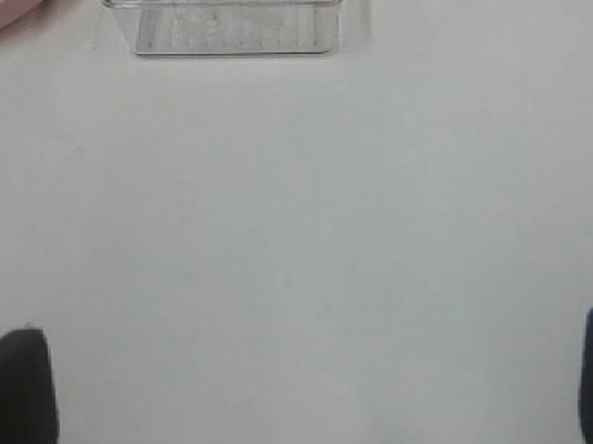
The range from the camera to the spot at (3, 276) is 38 cm.
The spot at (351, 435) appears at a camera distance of 33 cm.
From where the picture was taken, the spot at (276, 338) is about 35 cm away.
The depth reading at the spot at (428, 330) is 35 cm.
